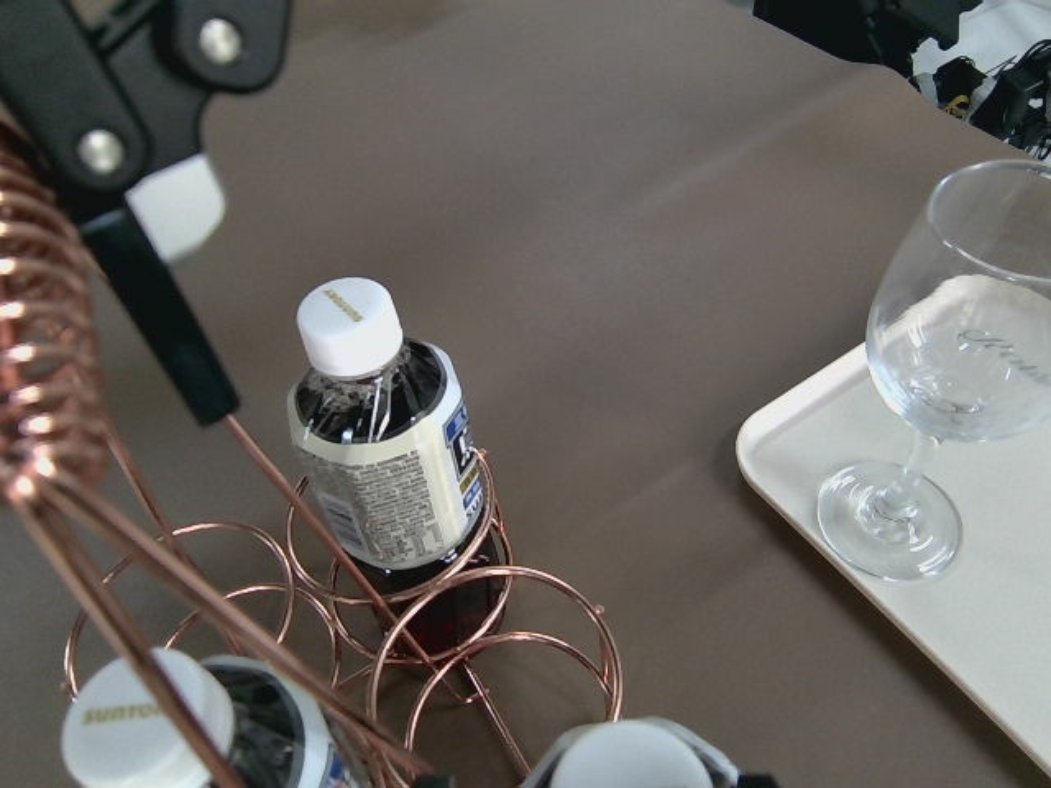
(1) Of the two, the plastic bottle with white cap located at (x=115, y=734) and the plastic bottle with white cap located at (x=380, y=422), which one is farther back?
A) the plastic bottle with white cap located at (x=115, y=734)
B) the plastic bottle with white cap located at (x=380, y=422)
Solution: B)
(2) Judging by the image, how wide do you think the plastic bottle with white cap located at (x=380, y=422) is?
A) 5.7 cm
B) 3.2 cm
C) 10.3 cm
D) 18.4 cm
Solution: A)
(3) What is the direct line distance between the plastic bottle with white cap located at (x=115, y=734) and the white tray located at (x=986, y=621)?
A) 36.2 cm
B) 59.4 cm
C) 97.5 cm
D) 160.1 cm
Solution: A)
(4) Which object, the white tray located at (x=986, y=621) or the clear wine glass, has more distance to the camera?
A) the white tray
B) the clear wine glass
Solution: A)
